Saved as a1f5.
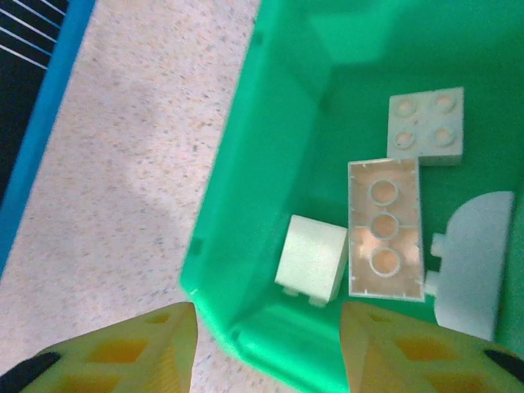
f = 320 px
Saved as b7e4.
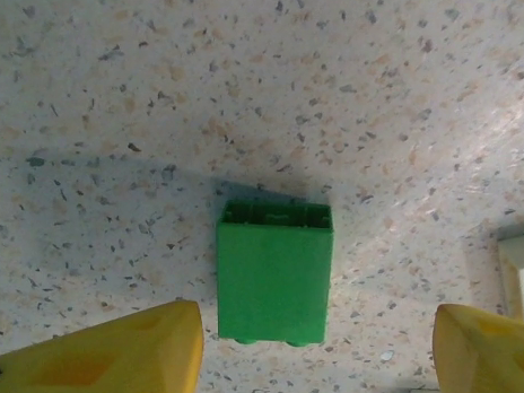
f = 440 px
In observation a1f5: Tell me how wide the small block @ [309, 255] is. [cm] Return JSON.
{"answer_cm": 3.3}
